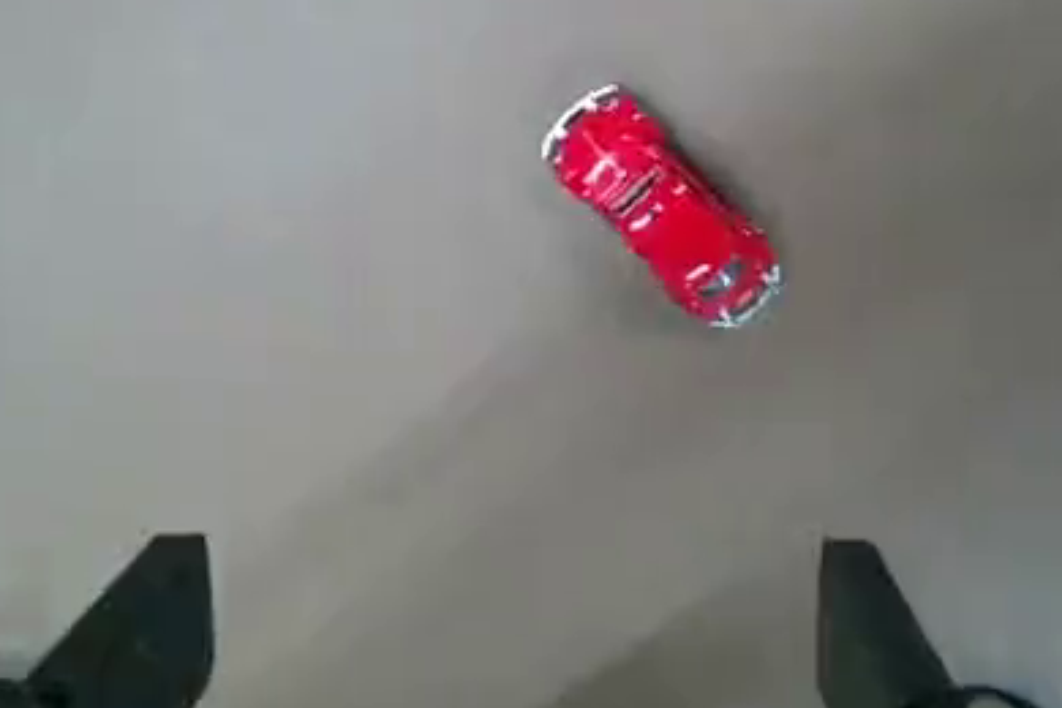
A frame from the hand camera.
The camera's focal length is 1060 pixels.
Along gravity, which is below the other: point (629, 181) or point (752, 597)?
point (752, 597)
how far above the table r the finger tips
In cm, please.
31.0 cm
